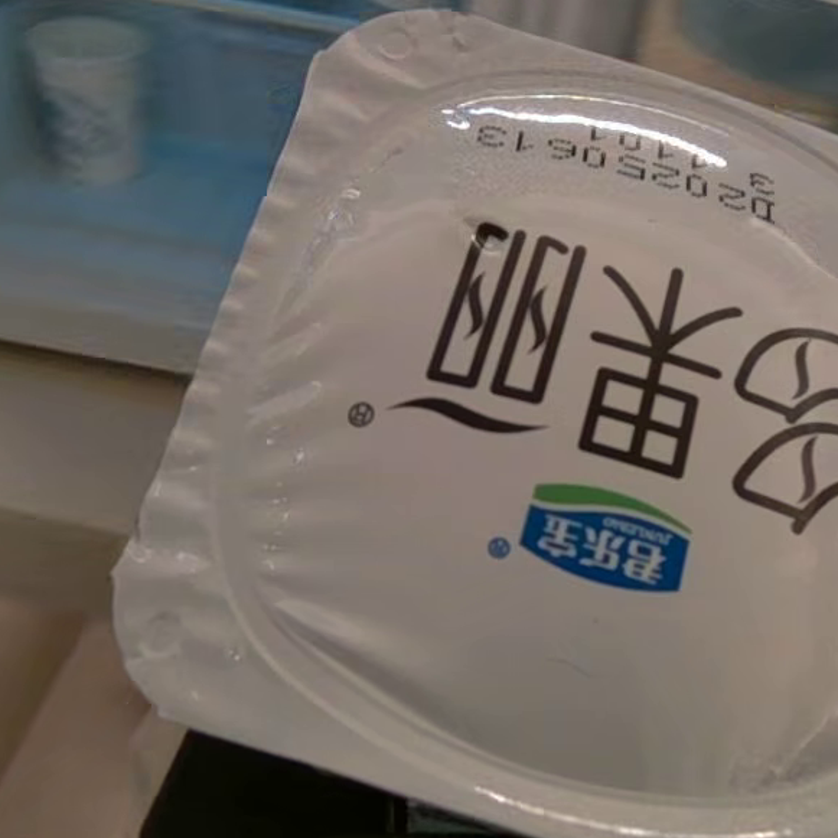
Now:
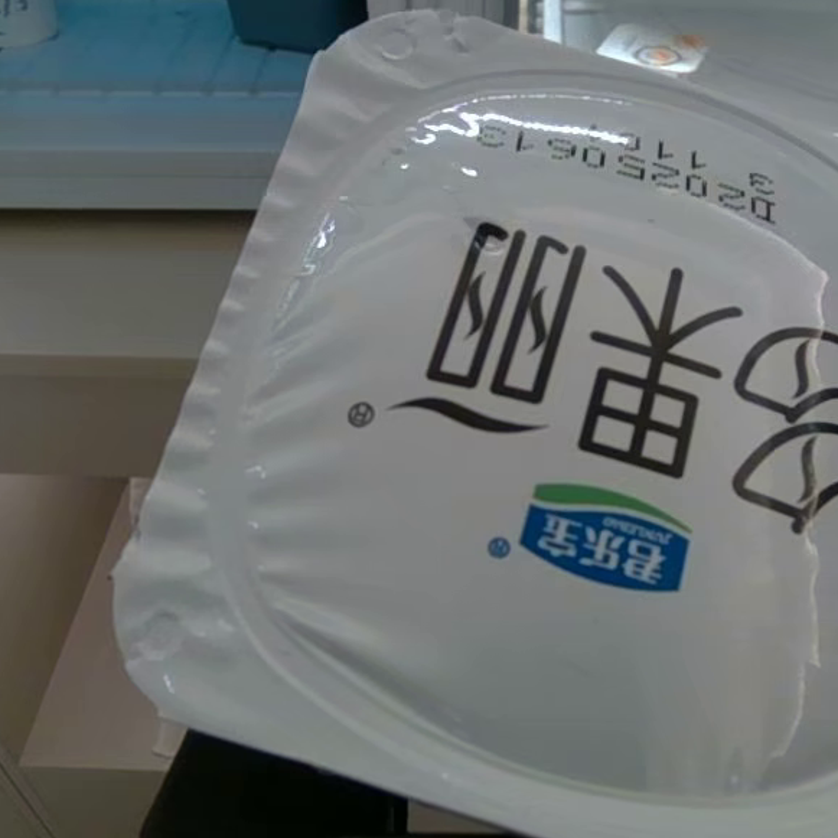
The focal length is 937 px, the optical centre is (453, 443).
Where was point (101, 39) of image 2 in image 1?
[181, 188]
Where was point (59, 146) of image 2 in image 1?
[121, 307]
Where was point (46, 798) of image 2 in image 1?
out of view
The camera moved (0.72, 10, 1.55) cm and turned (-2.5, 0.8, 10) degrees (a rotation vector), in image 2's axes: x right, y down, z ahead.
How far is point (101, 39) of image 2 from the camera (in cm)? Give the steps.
Match in image 1: (181, 188)
Lens distortion: small
Without the rotation = (181, 188) rotated by (2.5, -0.8, -10) degrees = (119, 196)
Disparity in y = 196 - 39 = 157 px
Pixels from centre = 196 - 443 = -247 px
Depth = (focal length * move down - pixels from centre * move ahead) / disparity = (937 * 10 - (-247) * 1.55) / 157 = (9370 - (-382.85)) / 157 = 9752.85 / 157 = 62.1 cm
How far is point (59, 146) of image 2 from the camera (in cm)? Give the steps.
Match in image 1: (121, 307)
Lens distortion: small
Without the rotation = (121, 307) rotated by (2.5, -0.8, -10) degrees = (82, 326)
Disparity in y = 326 - 146 = 180 px
Pixels from centre = 326 - 443 = -117 px
Depth = (focal length * move down - pixels from centre * move ahead) / disparity = (937 * 10 - (-117) * 1.55) / 180 = (9370 - (-181.35)) / 180 = 9551.35 / 180 = 53.1 cm
